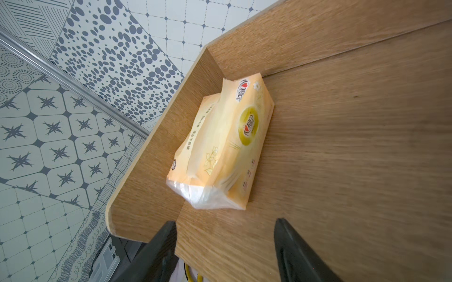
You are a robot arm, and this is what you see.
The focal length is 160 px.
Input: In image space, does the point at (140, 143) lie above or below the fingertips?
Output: Above.
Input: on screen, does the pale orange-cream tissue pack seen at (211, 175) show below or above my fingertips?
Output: Above.
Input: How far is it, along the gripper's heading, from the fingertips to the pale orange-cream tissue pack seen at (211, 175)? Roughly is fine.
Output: 47 mm.
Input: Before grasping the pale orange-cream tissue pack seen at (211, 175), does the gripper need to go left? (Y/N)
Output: Y.
